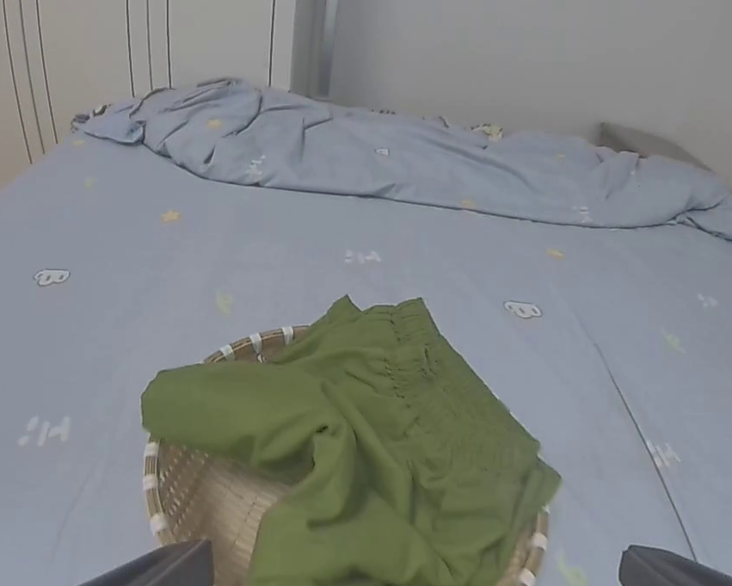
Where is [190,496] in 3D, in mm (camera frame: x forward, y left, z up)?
(295, 130, -145)

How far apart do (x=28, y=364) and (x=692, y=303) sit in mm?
943

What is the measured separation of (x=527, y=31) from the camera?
1.51 metres

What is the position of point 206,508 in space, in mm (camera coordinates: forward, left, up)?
(300, 121, -157)

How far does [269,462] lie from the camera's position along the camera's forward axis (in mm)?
255

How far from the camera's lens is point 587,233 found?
2.590ft

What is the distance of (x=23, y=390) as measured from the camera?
38.1 centimetres

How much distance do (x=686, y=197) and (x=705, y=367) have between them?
2.004ft

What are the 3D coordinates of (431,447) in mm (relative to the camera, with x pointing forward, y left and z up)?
(318, -48, -116)

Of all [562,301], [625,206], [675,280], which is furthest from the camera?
[625,206]

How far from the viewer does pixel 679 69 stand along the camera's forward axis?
1542 mm

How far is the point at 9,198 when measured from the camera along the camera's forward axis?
0.68 meters

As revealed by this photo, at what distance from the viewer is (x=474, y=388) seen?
13.67 inches

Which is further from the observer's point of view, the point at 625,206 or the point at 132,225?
the point at 625,206

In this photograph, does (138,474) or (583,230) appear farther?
(583,230)

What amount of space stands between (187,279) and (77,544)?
336mm

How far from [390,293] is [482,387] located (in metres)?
0.23

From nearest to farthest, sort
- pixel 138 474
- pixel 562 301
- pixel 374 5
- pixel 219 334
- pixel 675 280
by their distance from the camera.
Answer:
pixel 138 474 → pixel 219 334 → pixel 562 301 → pixel 675 280 → pixel 374 5

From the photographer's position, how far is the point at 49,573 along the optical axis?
25.4 cm

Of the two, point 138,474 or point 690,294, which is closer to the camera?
point 138,474

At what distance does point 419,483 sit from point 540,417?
0.625 feet

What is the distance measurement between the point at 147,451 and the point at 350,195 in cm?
58.0

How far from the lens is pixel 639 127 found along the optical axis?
1713 mm
